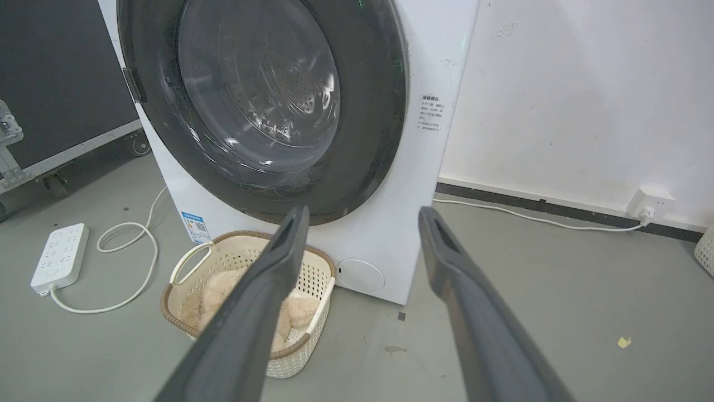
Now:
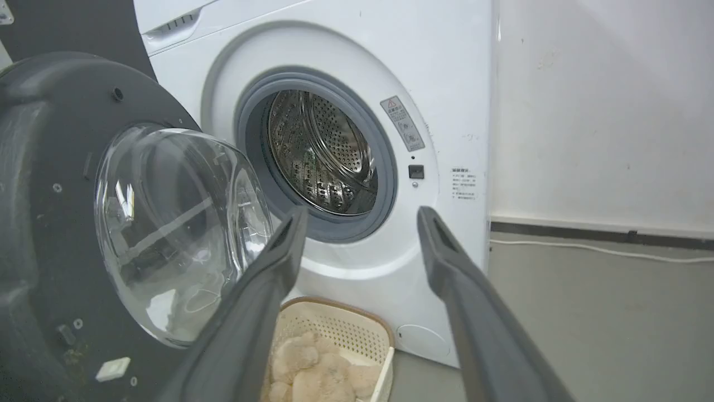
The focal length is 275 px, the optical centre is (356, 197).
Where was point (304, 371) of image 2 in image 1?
hidden
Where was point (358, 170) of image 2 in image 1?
[310, 111]
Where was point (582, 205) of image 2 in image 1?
[507, 173]
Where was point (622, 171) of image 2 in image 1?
[544, 146]
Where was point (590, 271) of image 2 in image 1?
[504, 230]
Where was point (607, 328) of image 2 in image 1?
[513, 274]
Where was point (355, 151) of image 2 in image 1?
[309, 90]
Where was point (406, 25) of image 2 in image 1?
out of view
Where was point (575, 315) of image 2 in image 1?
[490, 263]
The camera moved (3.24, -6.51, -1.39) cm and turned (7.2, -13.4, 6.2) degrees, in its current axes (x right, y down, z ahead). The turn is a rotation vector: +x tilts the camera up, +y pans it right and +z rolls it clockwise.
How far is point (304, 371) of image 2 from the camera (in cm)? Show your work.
Same point in image 1: hidden, so can't triangulate
Estimated depth ≈ 54.4 cm
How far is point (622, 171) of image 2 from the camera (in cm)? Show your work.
Same point in image 1: (544, 146)
Lens distortion: too large to triangulate
Estimated depth ≈ 72.4 cm
